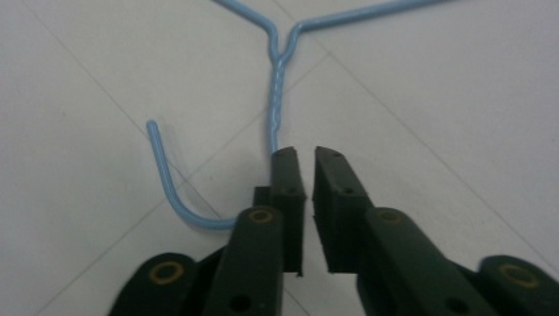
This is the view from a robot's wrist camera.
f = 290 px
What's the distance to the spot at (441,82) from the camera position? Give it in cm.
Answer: 14.3 centimeters.
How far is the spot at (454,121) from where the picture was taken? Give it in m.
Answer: 0.140 meters.
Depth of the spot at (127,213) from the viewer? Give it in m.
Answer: 0.124 meters.
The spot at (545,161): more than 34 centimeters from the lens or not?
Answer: No.
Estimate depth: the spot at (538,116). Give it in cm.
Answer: 14.2 centimeters.
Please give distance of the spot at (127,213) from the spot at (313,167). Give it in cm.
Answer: 8.5 centimeters.
